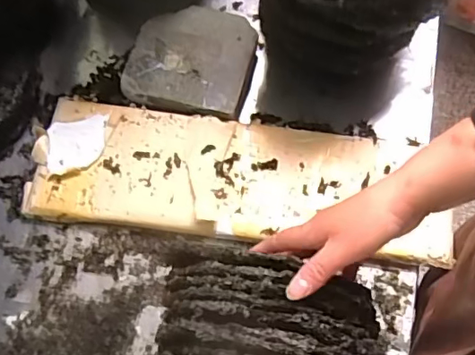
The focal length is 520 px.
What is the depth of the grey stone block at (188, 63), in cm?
67.2
